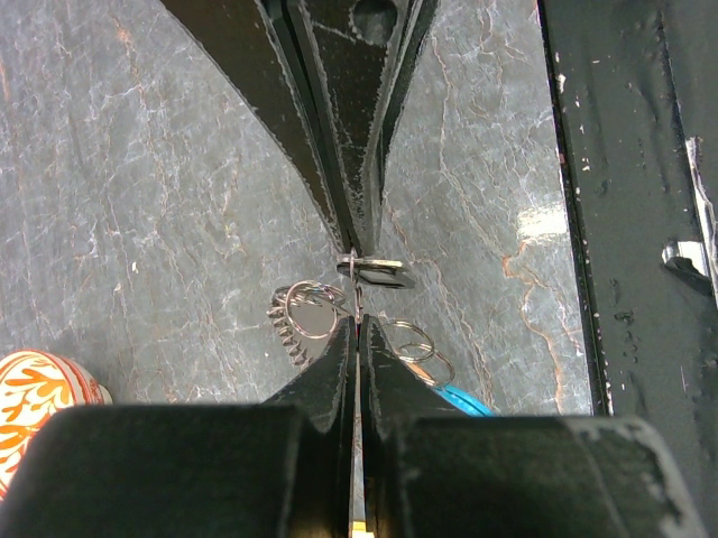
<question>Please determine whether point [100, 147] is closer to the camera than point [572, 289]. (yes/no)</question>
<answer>no</answer>
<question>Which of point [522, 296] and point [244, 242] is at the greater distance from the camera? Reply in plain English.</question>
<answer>Of point [522, 296] and point [244, 242], the one farther from the camera is point [244, 242].</answer>
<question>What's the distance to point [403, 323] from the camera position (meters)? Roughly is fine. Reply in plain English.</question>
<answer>From the lens, point [403, 323] is about 0.30 meters away.</answer>
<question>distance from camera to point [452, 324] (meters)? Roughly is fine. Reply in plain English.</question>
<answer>Point [452, 324] sits 0.29 meters from the camera.</answer>
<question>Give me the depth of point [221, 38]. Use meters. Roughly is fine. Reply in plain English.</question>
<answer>Point [221, 38] has a depth from the camera of 0.08 meters.</answer>
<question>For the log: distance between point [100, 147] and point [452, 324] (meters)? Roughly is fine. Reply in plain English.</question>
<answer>In the real scene, point [100, 147] and point [452, 324] are separated by 0.37 meters, point to point.</answer>
